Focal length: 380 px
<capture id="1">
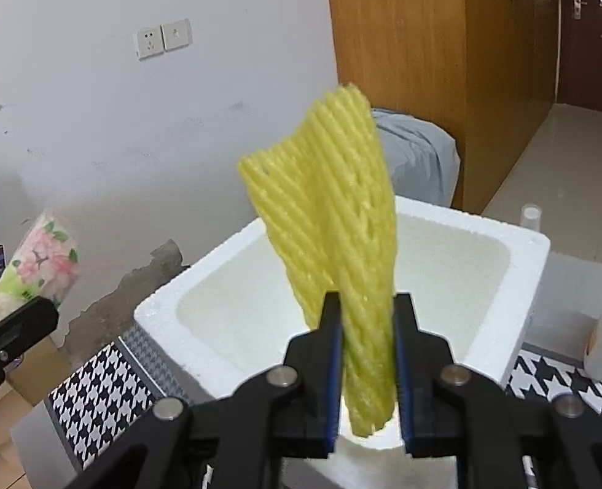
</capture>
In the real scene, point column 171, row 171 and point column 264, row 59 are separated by 50.8cm, point to point.
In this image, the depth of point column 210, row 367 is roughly 16.1cm.
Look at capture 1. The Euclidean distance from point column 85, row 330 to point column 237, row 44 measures 104.0cm.
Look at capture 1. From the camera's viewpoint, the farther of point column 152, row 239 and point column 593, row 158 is point column 593, row 158.
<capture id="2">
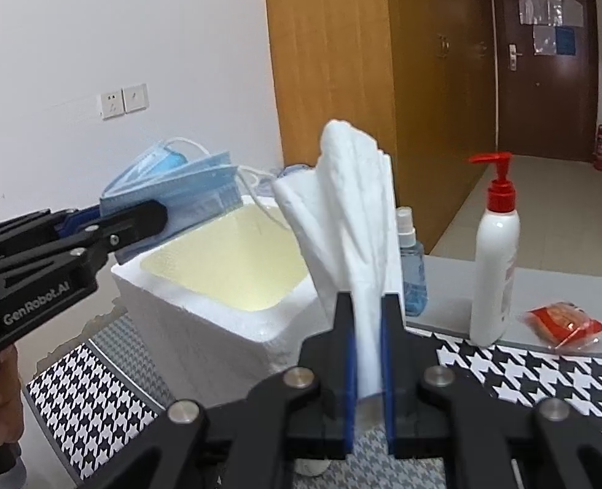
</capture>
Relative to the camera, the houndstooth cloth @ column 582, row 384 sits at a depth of 26.7cm.
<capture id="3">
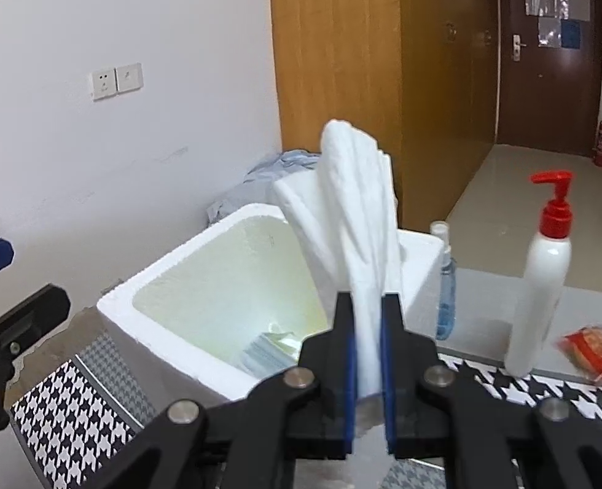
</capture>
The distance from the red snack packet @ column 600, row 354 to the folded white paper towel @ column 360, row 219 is 32.8cm.
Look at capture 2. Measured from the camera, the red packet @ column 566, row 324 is 31.3cm away.
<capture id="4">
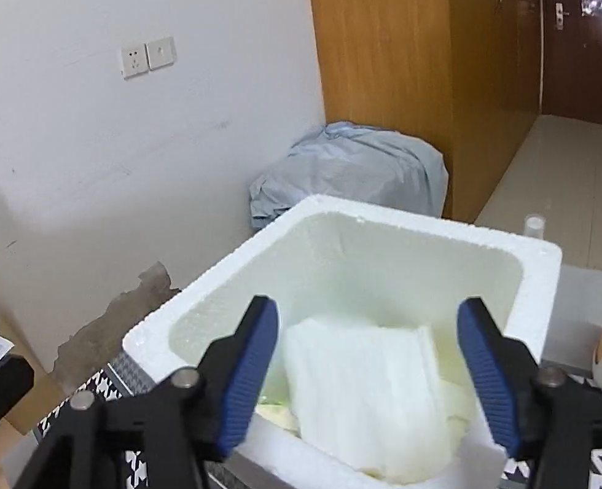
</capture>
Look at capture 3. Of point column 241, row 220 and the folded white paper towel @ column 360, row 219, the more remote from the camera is point column 241, row 220.
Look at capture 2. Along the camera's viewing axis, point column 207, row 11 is 121.9cm out.
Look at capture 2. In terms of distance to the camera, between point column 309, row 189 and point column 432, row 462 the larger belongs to point column 432, row 462.
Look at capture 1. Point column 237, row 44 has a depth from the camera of 111.6cm.
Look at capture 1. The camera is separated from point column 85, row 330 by 102.9cm.
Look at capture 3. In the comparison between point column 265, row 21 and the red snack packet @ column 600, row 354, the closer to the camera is the red snack packet @ column 600, row 354.
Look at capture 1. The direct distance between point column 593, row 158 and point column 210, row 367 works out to 270.8cm.
